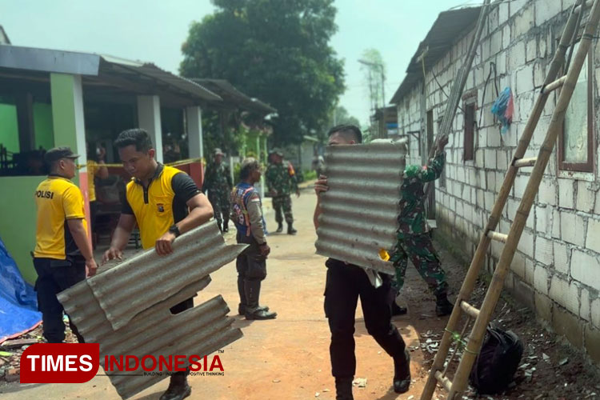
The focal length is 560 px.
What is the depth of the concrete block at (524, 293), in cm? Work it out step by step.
Opposite edges: (519, 281), (530, 309)
Real span ≈ 25.7 cm
Span in the image = √((530 - 519)² + (309 - 281)²) = 30 px
Depth = focal length × real span / span in the image = 560 × 25.7 / 30 = 479.7 cm
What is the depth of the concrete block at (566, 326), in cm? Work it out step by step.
Opposite edges: (554, 304), (580, 348)
Real span ≈ 34.9 cm
Span in the image = √((580 - 554)² + (348 - 304)²) = 51 px
Depth = focal length × real span / span in the image = 560 × 34.9 / 51 = 383.2 cm
